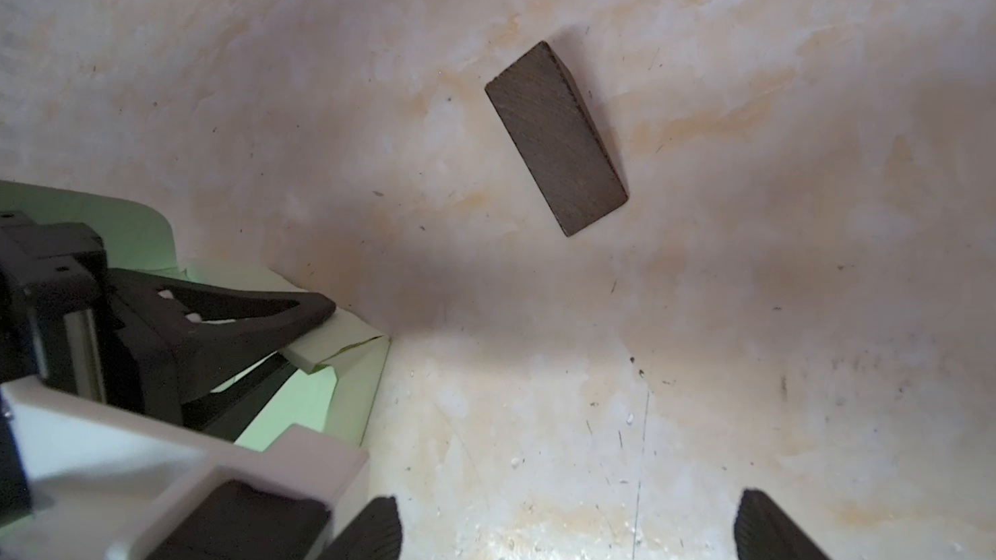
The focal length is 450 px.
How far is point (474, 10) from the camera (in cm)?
21.4
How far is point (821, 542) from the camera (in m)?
0.145
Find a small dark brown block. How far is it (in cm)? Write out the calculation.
Location: (534, 94)
Edges: (522, 157), (591, 119)
Size in pixels = sqrt((591 - 522)**2 + (157 - 119)**2) = 79 px
Actual size ~ 3.0 cm
Distance = focal length * actual size / size in pixels = 450 * 3.0 / 79 = 17.1 cm
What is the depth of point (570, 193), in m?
0.181
